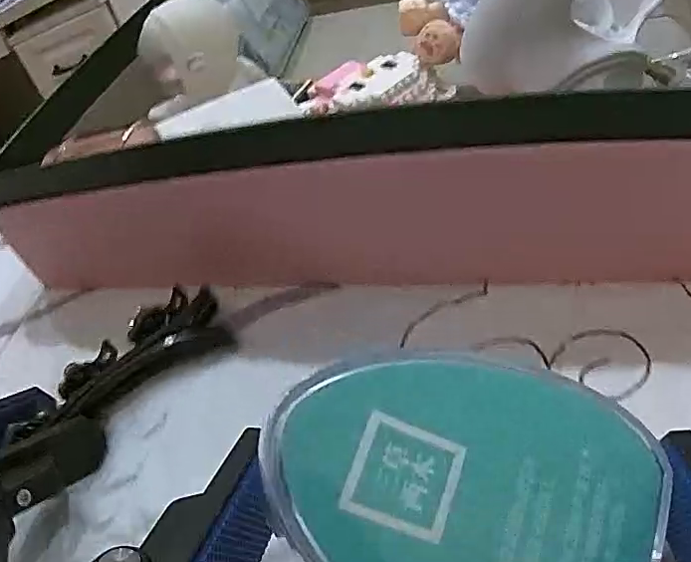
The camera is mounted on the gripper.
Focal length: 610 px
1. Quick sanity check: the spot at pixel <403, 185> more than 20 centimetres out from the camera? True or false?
false
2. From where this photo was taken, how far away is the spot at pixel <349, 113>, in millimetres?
around 138 millimetres
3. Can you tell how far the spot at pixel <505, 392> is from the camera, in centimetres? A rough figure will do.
around 11 centimetres
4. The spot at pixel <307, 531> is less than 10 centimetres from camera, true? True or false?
true
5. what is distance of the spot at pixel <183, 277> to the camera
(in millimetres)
around 202 millimetres
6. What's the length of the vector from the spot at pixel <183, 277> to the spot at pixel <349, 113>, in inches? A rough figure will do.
around 4 inches
